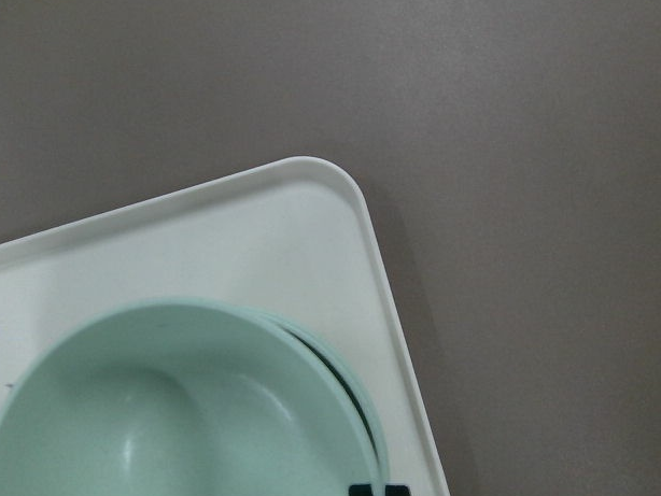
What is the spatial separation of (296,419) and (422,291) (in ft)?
0.290

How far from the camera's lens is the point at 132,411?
22.1 cm

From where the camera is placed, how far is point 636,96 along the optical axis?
0.252 metres

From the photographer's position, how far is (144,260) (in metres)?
0.270

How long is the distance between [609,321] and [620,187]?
6.7 cm

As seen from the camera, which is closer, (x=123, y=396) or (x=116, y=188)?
(x=123, y=396)

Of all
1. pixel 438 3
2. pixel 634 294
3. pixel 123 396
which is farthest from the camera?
pixel 438 3

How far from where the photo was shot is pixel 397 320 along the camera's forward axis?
0.797ft

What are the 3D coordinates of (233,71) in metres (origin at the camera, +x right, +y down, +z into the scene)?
(-0.054, -0.098, 0.277)

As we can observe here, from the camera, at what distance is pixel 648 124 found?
0.250m

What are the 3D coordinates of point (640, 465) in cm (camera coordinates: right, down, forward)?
(14.7, 10.3, 23.4)

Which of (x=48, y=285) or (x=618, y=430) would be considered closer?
(x=618, y=430)

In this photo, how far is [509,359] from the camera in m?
0.246

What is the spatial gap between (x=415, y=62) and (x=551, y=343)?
0.529 ft

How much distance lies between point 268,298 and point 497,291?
0.383 feet

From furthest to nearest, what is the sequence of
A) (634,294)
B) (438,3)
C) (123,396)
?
(438,3)
(634,294)
(123,396)

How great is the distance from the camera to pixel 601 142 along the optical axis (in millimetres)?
251

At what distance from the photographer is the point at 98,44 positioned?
0.946ft

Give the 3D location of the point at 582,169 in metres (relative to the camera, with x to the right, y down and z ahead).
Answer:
(0.128, -0.040, 0.251)

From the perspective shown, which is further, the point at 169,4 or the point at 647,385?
the point at 169,4

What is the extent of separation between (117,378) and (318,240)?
0.112m

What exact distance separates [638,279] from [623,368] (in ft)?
0.145

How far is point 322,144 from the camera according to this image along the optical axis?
26.7 cm
